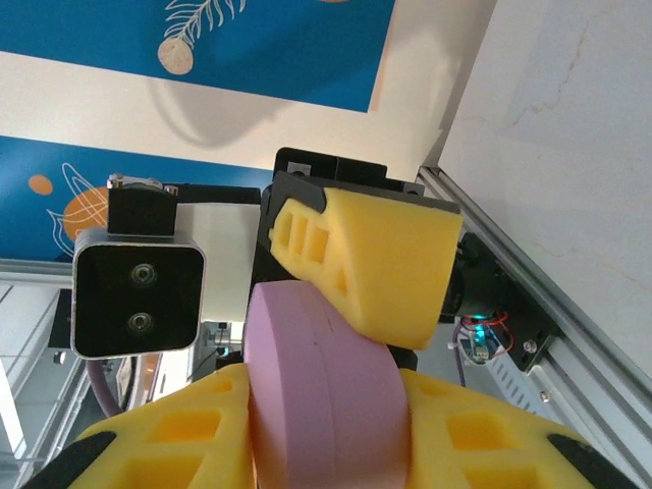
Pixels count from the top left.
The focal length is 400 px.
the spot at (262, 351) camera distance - 8 centimeters
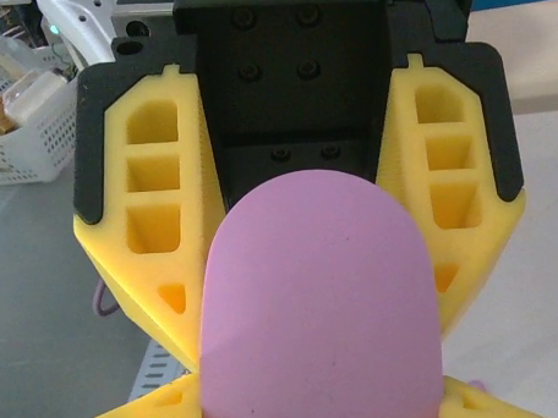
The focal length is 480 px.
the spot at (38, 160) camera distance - 77 centimeters
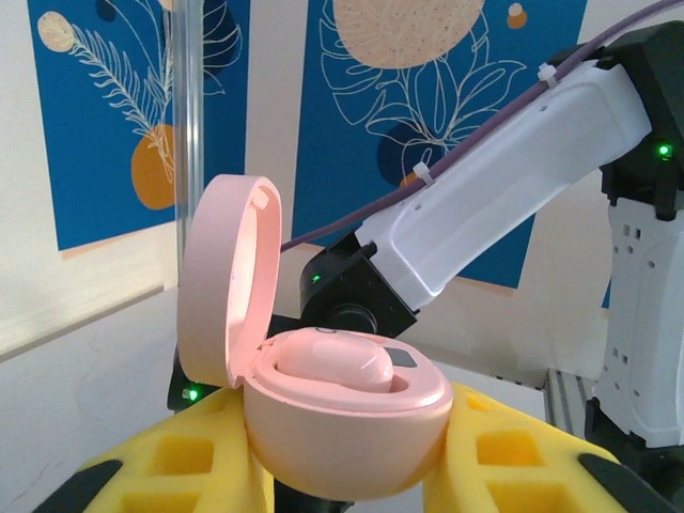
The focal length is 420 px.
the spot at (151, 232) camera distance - 81 centimeters
